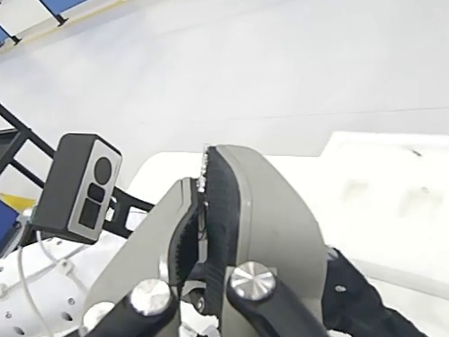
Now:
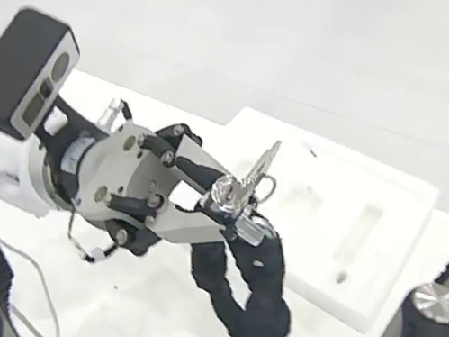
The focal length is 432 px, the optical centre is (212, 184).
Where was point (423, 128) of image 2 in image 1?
out of view
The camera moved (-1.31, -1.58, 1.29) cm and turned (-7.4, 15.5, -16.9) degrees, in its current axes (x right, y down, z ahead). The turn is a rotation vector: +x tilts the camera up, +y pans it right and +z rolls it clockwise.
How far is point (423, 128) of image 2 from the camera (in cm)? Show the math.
Same point in image 1: out of view, so can't triangulate
Estimated depth ~ 138.8 cm
